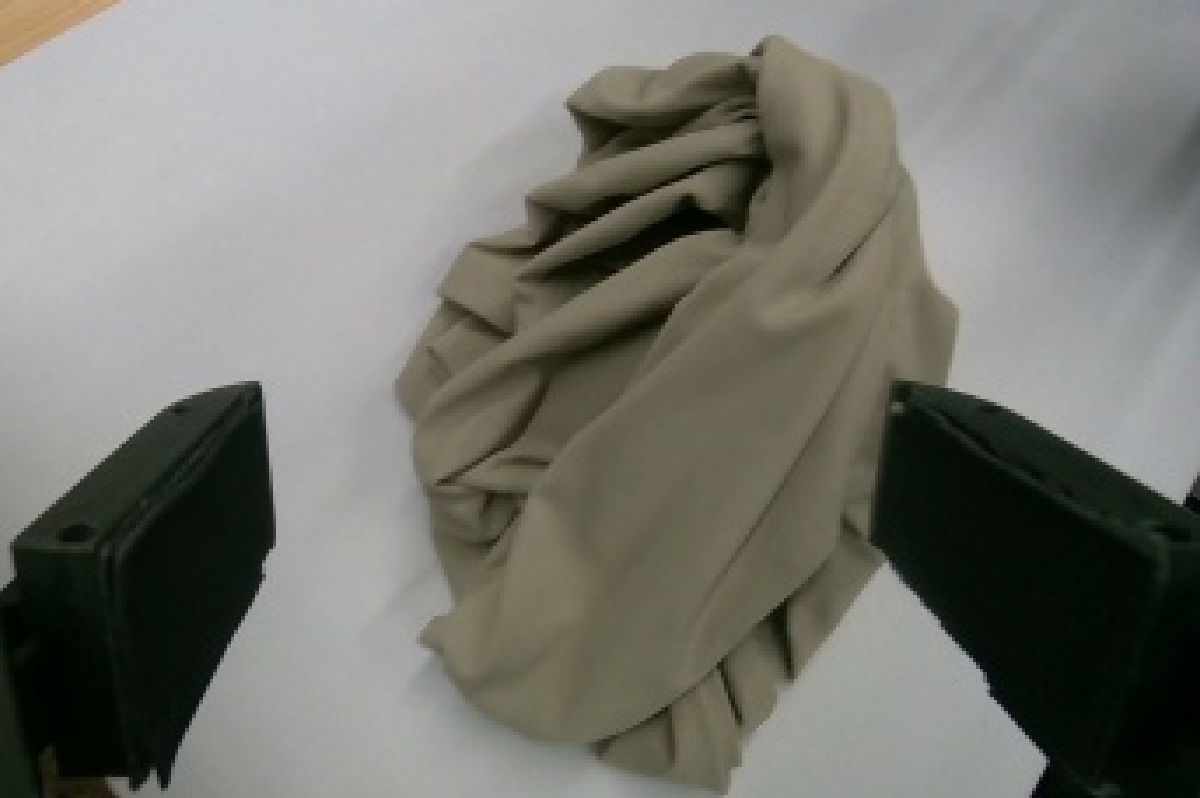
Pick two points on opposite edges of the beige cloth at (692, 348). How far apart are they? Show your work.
Actual size ≈ 19.6 cm
Edges: (524, 728), (821, 60)
Size in the image = sqrt((821 - 524)^2 + (728 - 60)^2) = 731 px
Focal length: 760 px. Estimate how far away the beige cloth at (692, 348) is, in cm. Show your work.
Depth = focal length * actual size / size in the image = 760 * 19.6 / 731 = 20.4 cm
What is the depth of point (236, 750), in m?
0.23
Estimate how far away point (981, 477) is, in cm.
7.6
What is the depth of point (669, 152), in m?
0.22
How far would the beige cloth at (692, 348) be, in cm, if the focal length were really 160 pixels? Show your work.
Depth = focal length * actual size / size in the image = 160 * 19.6 / 731 = 4.3 cm
